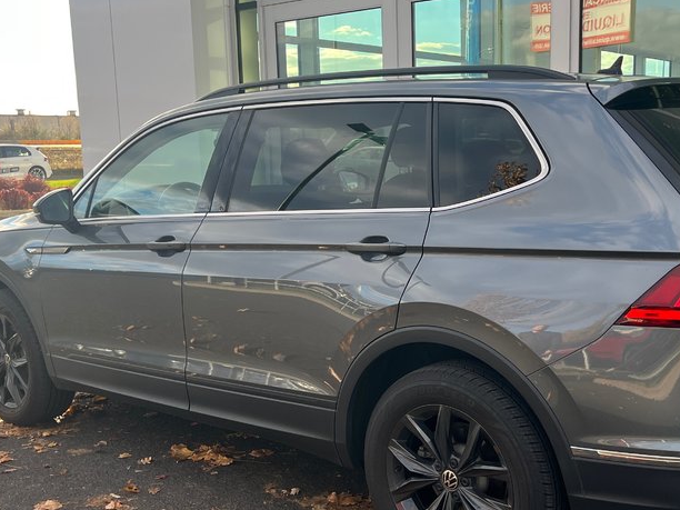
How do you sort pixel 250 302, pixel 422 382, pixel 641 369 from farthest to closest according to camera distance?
1. pixel 250 302
2. pixel 422 382
3. pixel 641 369

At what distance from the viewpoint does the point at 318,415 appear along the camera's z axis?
3482mm

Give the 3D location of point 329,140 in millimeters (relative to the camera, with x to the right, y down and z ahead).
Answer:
(-41, -480, 3635)

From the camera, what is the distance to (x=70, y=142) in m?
49.7

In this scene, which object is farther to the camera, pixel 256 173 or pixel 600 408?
pixel 256 173

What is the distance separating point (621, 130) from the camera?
277 centimetres

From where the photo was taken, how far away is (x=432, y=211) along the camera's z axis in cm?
312

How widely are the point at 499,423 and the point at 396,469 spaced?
0.57m

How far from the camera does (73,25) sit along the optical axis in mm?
11013

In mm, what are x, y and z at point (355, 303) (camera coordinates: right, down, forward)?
(59, 185, 3251)

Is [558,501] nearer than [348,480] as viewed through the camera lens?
Yes

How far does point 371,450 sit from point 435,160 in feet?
3.70

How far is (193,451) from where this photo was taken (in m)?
4.67

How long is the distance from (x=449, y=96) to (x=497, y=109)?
9.3 inches

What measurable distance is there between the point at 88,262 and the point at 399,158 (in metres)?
1.94

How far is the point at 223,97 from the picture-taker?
4.26 m

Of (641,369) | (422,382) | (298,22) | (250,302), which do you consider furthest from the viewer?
(298,22)

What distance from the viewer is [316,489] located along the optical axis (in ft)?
13.5

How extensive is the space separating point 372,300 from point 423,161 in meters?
0.56

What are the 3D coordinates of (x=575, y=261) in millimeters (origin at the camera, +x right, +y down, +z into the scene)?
(749, 21, 2689)

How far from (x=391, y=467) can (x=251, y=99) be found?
1811 millimetres

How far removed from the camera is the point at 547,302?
2.72m

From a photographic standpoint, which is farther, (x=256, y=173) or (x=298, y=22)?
(x=298, y=22)
